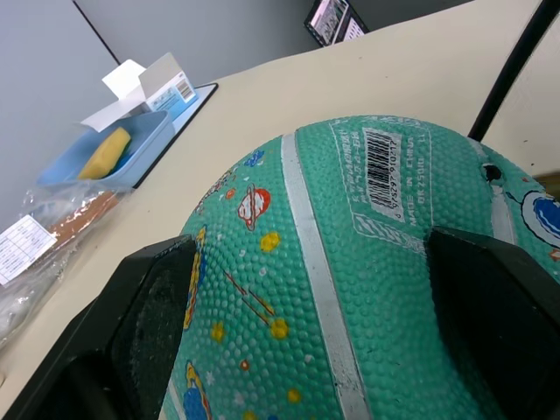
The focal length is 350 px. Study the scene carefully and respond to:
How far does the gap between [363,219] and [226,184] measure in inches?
1.95

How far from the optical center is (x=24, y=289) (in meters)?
0.377

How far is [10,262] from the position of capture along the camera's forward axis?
15.08 inches

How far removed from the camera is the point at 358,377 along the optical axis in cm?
6.9

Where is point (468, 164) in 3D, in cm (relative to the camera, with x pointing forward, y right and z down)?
(10.5, 5.8, -1.4)

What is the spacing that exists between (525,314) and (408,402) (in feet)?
0.092

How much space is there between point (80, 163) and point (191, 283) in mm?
607

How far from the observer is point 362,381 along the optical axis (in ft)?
0.224

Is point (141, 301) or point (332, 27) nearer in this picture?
point (141, 301)

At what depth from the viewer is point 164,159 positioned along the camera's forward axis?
0.545 m

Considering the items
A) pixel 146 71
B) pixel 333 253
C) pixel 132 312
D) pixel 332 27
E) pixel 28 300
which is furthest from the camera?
pixel 332 27

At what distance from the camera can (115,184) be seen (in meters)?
0.483

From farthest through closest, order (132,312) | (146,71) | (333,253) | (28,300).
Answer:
1. (146,71)
2. (28,300)
3. (333,253)
4. (132,312)

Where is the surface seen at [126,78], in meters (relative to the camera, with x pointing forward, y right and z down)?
(0.614, -0.277, -0.235)

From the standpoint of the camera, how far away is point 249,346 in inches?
3.18

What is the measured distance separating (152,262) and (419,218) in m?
0.069

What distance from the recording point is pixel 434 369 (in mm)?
73

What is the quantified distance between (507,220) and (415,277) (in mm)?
36

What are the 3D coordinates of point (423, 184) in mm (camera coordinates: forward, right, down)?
(100, 42, -7)

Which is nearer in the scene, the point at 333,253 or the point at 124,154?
the point at 333,253

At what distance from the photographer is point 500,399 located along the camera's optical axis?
7.0 centimetres

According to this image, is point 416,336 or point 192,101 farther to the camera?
point 192,101

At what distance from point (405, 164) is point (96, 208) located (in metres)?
0.441
